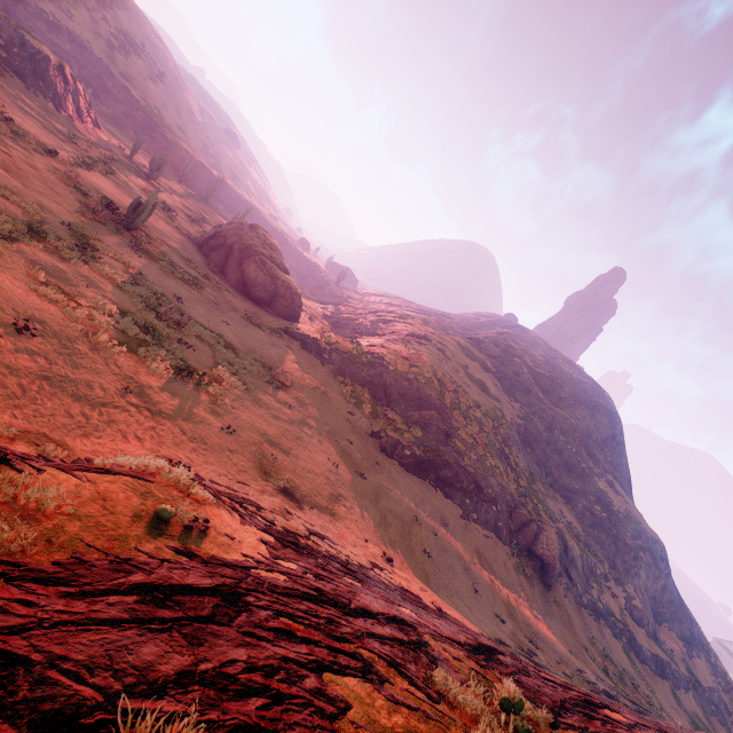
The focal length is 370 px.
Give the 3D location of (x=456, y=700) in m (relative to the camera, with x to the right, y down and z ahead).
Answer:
(0.92, 3.43, 3.77)

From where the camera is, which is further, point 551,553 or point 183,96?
point 183,96

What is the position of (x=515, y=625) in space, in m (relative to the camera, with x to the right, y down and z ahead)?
(7.70, 13.37, 18.89)

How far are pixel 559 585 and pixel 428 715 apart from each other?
3377cm

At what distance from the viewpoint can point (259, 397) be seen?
17672mm

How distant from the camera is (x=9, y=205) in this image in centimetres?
1443

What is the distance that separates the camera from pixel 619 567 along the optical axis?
40094 millimetres

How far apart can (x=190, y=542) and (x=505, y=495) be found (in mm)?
29896

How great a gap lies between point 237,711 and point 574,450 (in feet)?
186

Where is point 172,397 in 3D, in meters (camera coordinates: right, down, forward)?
(-6.65, 1.08, 12.55)

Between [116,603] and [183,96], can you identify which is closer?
[116,603]

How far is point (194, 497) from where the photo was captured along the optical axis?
21.2 feet

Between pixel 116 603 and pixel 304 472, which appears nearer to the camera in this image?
pixel 116 603

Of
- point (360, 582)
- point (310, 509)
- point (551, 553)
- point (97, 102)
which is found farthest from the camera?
point (97, 102)

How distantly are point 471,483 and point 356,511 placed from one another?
14.8 metres

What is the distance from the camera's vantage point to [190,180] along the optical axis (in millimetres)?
61656

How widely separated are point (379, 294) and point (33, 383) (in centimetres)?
7353

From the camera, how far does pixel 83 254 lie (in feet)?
51.7

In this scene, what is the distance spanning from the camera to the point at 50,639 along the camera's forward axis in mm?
2717

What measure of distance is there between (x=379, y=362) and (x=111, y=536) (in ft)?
88.9

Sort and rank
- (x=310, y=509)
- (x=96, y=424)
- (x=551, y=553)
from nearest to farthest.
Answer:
(x=96, y=424)
(x=310, y=509)
(x=551, y=553)

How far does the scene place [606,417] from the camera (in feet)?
196

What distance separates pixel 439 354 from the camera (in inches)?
1683
